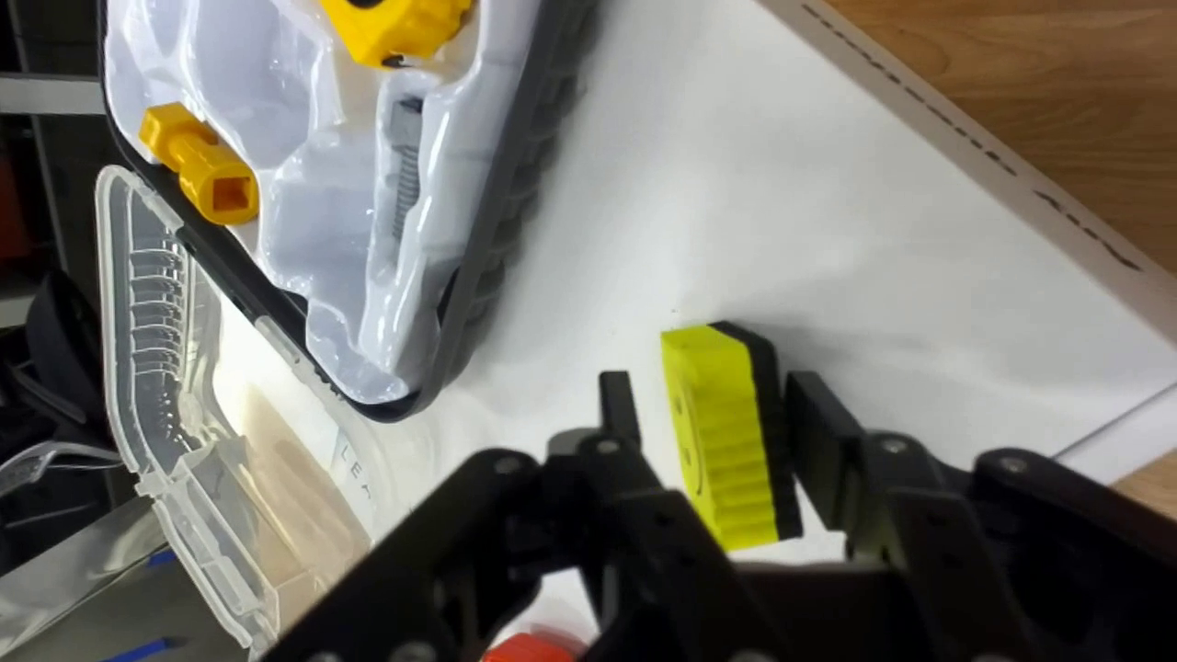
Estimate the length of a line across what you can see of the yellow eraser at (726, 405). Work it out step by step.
Real size ≈ 6.0 cm
Edges: (712, 325), (751, 548)
Size in the image = √((751 − 712)² + (548 − 325)²) = 226 px
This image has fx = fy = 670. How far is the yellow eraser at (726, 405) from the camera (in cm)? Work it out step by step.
Distance from the camera = focal length × real size / size in the image = 670 × 6.0 / 226 = 17.8 cm
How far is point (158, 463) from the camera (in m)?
0.499
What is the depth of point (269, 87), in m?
0.295
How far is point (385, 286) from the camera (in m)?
0.221
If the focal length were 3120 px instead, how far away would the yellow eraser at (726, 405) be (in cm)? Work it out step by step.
Distance from the camera = focal length × real size / size in the image = 3120 × 6.0 / 226 = 82.8 cm
